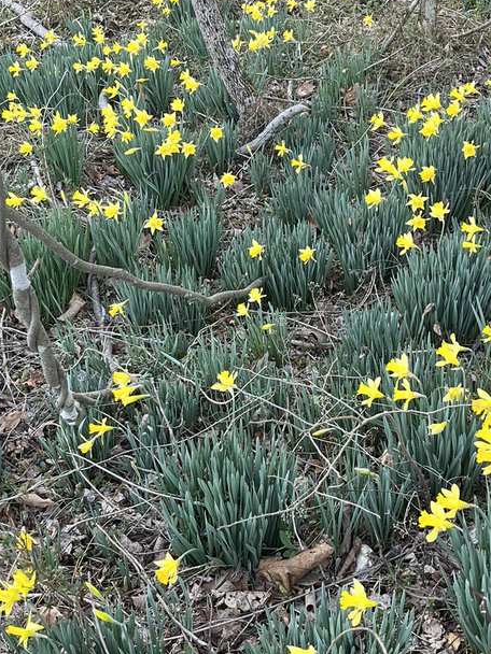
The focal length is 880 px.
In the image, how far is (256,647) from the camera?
73.2 inches

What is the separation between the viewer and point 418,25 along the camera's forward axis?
17.0 feet

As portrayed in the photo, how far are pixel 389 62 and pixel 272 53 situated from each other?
689 mm

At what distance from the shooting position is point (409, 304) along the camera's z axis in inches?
110

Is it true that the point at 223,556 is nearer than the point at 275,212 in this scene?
Yes

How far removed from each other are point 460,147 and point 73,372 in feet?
5.71

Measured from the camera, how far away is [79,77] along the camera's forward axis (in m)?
4.73

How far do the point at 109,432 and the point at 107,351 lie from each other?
0.41 metres

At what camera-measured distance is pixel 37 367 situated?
3.21m

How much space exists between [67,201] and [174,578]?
7.69 feet

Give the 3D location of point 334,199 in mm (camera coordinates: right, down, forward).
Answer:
(341, -489, 3355)

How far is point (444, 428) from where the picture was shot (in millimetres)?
2192

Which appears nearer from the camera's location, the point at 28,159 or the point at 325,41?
the point at 28,159

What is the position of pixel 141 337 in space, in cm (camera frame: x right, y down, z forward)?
(-35, 3, 297)

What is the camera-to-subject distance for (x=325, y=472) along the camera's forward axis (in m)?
2.34

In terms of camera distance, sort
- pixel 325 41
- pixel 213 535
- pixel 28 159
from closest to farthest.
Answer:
pixel 213 535 → pixel 28 159 → pixel 325 41

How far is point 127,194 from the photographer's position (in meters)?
3.53

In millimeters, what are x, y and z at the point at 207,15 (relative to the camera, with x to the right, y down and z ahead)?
(-182, -1494, 4176)

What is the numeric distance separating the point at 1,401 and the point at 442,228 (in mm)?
1768

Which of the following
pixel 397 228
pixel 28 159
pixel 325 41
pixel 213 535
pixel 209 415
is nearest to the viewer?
pixel 213 535

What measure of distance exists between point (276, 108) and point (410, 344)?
2.26 metres

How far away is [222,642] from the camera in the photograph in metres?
2.13

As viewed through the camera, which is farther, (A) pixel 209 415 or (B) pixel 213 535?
(A) pixel 209 415
